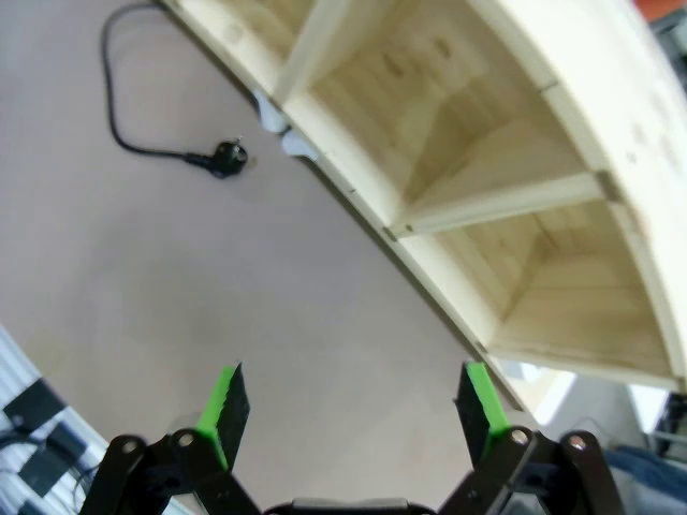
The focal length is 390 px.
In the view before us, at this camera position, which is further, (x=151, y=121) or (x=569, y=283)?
(x=569, y=283)

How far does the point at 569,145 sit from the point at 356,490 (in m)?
0.466

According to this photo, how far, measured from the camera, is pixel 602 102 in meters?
0.169

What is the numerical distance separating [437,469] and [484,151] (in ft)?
1.424

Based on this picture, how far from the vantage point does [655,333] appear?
0.273 meters

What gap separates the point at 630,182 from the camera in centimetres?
17.3

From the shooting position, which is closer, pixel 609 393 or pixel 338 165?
pixel 338 165

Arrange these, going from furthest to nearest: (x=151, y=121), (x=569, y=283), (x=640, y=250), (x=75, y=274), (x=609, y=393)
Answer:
(x=609, y=393)
(x=569, y=283)
(x=151, y=121)
(x=75, y=274)
(x=640, y=250)

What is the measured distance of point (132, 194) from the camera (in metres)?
0.376

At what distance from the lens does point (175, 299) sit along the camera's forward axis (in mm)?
389

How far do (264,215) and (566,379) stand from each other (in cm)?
52.1

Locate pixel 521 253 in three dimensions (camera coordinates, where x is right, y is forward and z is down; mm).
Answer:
(230, 485, -16)

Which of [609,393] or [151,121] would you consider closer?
[151,121]

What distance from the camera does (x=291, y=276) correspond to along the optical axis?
43.7 cm

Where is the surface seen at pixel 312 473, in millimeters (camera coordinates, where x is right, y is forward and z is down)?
(-45, 438, 259)

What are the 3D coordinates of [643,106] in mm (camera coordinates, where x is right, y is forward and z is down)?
(198, 191, -107)

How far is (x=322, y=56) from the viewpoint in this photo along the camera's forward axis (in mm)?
309

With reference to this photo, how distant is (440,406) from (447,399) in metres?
0.013

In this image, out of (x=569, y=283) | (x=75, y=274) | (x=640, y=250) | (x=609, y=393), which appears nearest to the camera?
(x=640, y=250)

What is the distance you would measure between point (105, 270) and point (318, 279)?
0.242 m

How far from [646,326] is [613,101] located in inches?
8.97

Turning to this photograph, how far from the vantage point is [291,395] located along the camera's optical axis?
1.417 ft

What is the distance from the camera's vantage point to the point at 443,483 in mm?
508
